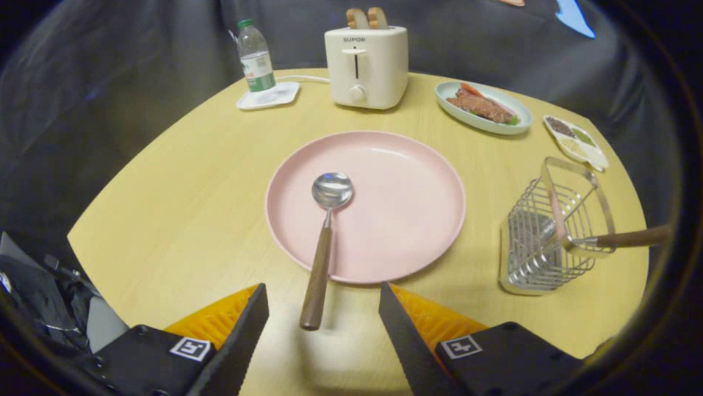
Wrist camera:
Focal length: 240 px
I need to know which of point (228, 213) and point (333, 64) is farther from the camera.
Comparing point (228, 213) with point (333, 64), the object at greater depth is point (333, 64).
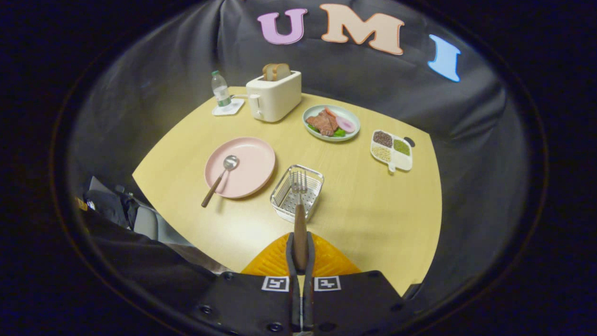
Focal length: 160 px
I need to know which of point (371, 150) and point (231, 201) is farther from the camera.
Comparing point (371, 150) with point (231, 201), the object at greater depth is point (371, 150).
